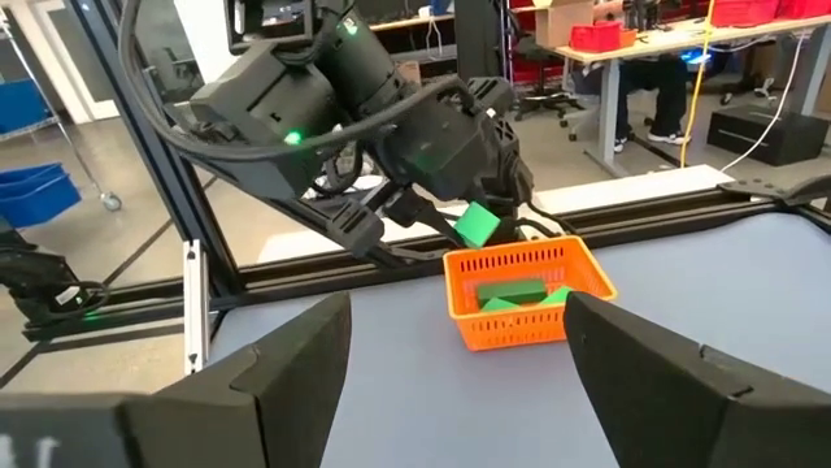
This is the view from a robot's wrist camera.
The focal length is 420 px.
Can you tell whether the cube is broader than 2 centimetres? (yes/no) Answer: yes
depth from camera for the cube
Reply in plain English. Answer: About 36.3 centimetres from the camera.
